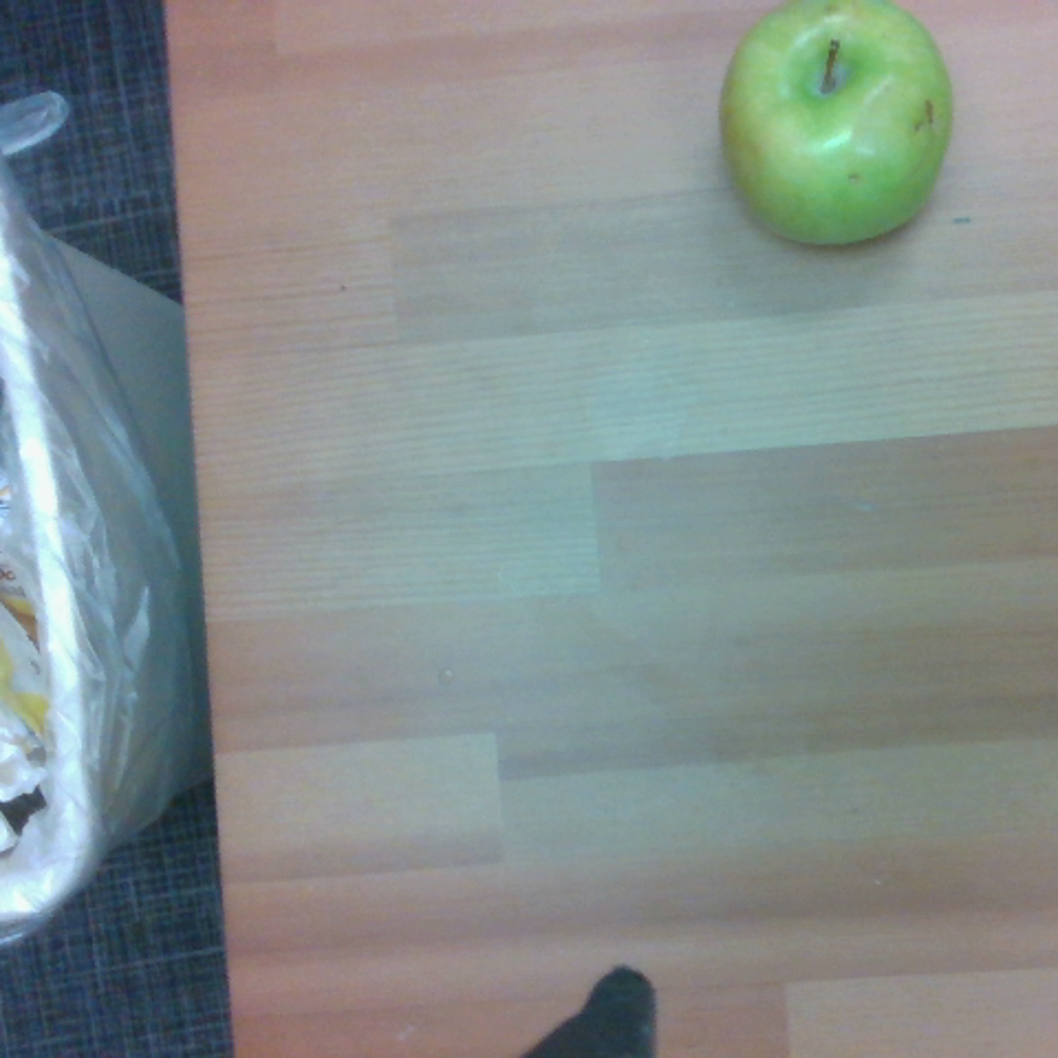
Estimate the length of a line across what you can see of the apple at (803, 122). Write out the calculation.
True span ≈ 6.7 cm
Edge pixels: (721, 122), (951, 122)
Span in pixels = 951 − 721 = 230 px
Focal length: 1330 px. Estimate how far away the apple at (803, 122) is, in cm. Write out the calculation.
Distance = focal length × true span / span in pixels = 1330 × 6.7 / 230 = 38.7 cm
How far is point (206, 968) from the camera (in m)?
1.011
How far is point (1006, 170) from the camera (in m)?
0.420
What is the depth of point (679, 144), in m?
0.424
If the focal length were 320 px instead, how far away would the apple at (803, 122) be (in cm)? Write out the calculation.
Distance = focal length × true span / span in pixels = 320 × 6.7 / 230 = 9.3 cm
